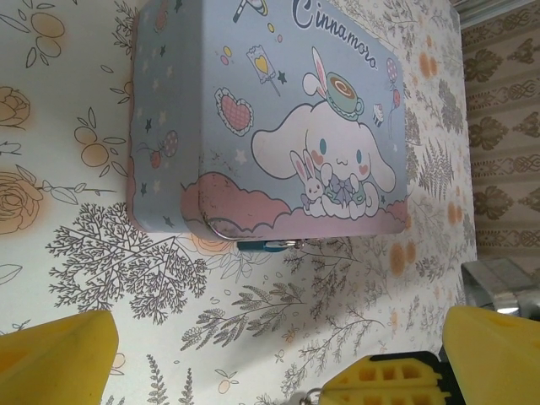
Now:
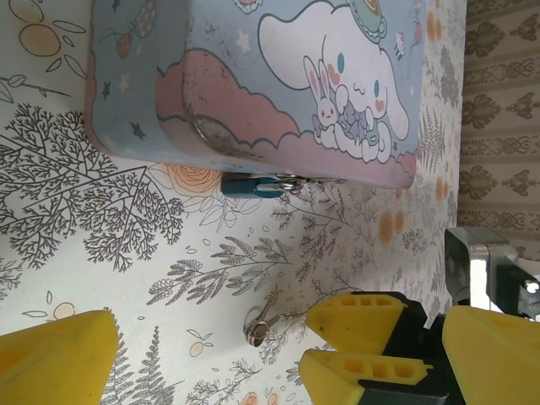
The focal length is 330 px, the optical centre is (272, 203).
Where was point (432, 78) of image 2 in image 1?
[432, 111]
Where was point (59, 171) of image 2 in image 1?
[110, 250]
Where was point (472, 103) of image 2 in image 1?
[478, 126]
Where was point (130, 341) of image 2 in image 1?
[168, 382]
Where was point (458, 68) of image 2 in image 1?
[459, 96]
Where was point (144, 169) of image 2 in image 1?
[173, 238]
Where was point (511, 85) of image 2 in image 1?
[515, 106]
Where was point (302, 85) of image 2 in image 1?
[290, 174]
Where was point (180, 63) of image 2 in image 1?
[196, 184]
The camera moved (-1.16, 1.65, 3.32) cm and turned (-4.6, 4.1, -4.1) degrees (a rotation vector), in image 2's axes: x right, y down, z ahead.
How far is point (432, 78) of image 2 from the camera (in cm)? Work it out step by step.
In image 1: (432, 111)
Lens distortion: small
With the camera's turn undone = (432, 111) rotated by (4.6, -4.1, 4.1) degrees = (414, 96)
Disparity in x = 414 − 432 = -18 px
Pixels from centre = 414 − 272 = 142 px
Depth = (focal length × move right − pixels from centre × move ahead) / disparity = (330 × (-1.16) − 142 × 3.32) / (-18) = (-382.8 − 471.44) / (-18) = -854.24 / (-18) = 47.5 cm
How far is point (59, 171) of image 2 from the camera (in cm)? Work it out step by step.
In image 1: (110, 250)
Lens distortion: small
With the camera's turn undone = (110, 250) rotated by (4.6, -4.1, 4.1) degrees = (79, 212)
Disparity in y = 212 − 171 = 41 px
Pixels from centre = 212 − 203 = 9 px
Depth = (focal length × move down − pixels from centre × move ahead) / disparity = (330 × 1.65 − 9 × 3.32) / 41 = (544.5 − 29.88) / 41 = 514.62 / 41 = 12.6 cm
